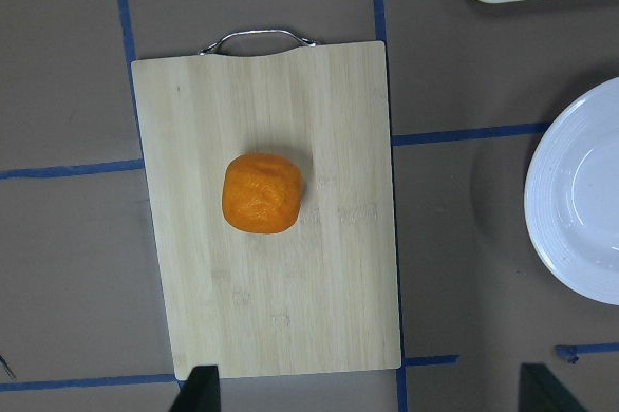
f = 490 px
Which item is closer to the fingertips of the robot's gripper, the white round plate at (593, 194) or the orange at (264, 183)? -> The orange
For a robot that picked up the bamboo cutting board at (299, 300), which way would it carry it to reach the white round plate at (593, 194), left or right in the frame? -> Right
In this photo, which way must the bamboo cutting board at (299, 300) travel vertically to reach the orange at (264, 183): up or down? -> Up
